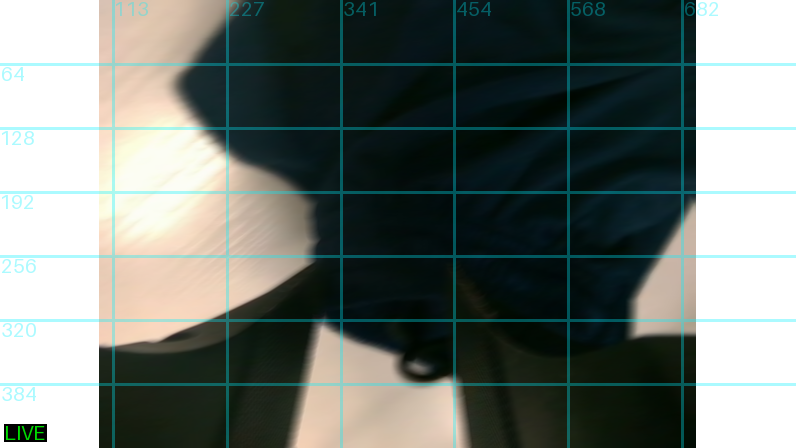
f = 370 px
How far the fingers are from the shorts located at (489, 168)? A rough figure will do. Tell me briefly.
Looks like 7 cm.
